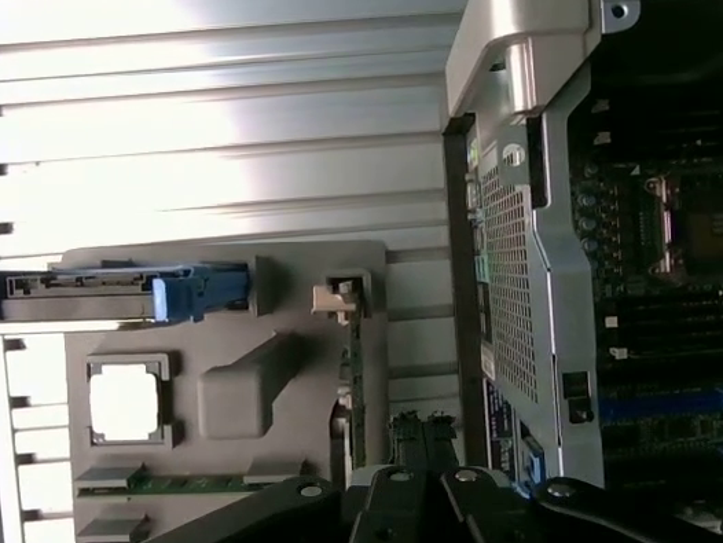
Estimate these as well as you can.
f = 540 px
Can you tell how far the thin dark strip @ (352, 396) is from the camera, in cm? Roughly 29.0 cm from the viewpoint.
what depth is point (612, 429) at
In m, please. Roughly 0.346 m.
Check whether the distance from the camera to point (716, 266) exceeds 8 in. yep
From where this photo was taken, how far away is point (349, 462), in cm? Looks like 29.3 cm.
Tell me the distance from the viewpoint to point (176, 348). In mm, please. Approximately 371 mm.
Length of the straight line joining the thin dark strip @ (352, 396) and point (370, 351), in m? Close to 0.078 m.
